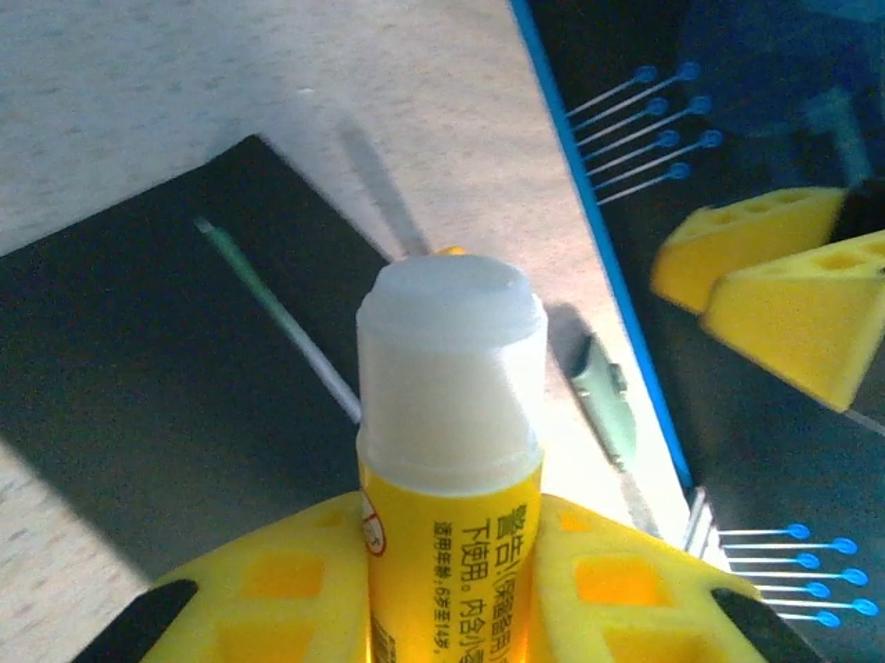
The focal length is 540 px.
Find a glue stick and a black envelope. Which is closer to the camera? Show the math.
Glue stick: at (450, 401), depth ≈ 5.7 cm
Black envelope: at (152, 373), depth ≈ 20.1 cm
Comparison: 5.7 < 20.1
Closer: glue stick
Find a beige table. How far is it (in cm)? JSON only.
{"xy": [208, 83], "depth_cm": 25.2}
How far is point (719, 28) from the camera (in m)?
0.53
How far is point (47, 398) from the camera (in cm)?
17.4
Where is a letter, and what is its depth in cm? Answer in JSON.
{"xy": [180, 373], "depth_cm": 20.9}
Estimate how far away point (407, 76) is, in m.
0.38
